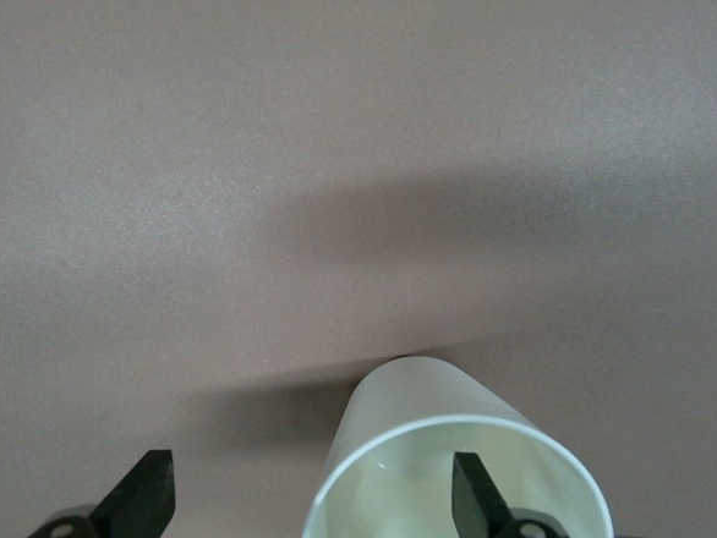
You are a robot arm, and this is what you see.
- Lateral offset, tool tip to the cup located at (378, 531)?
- Probably 23 millimeters to the right.
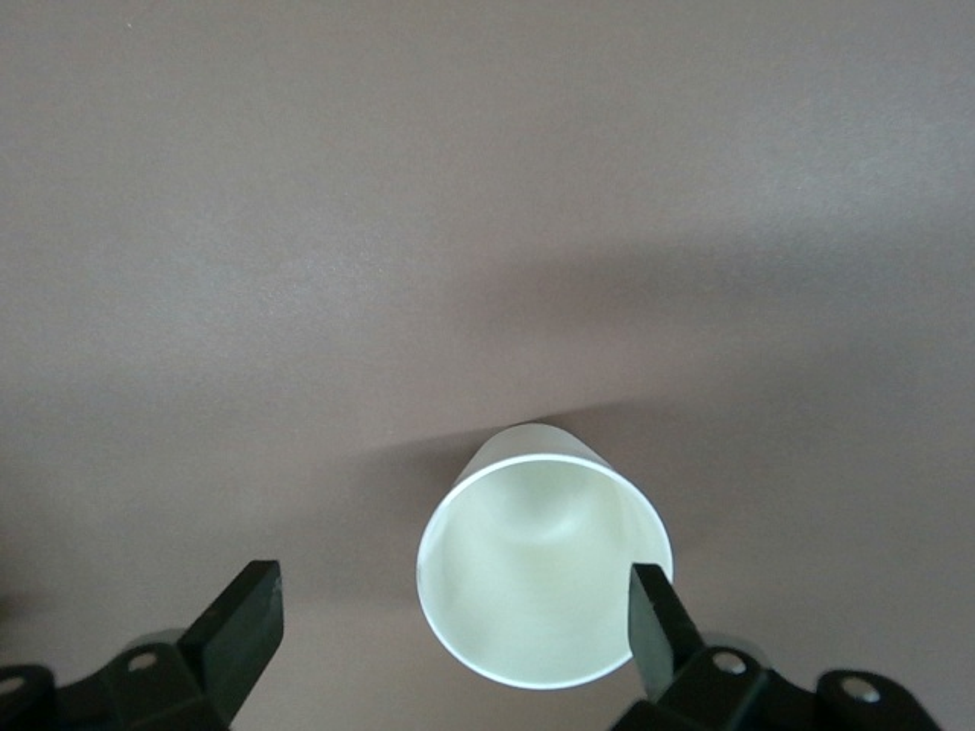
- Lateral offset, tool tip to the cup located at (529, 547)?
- Probably 26 millimeters to the right.
